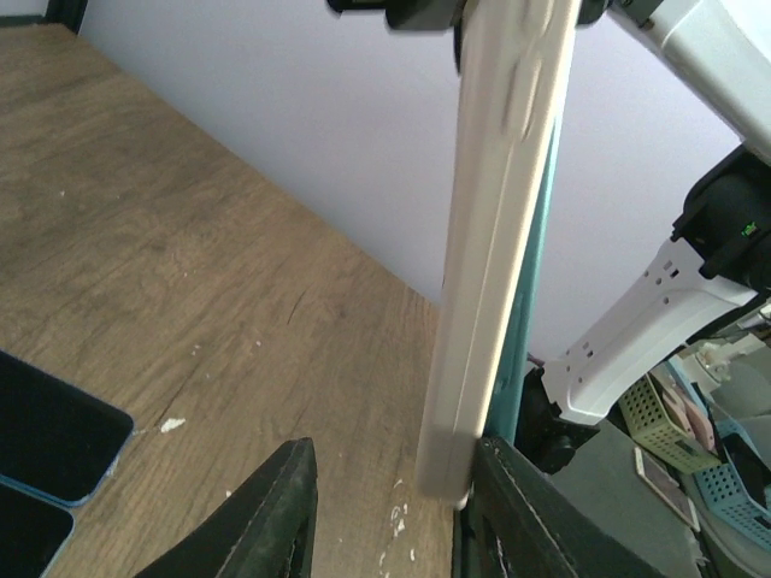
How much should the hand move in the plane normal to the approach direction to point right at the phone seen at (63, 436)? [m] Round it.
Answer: left: 0.22; down: 0.14
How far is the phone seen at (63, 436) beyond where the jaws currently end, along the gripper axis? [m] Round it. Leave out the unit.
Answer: 0.17
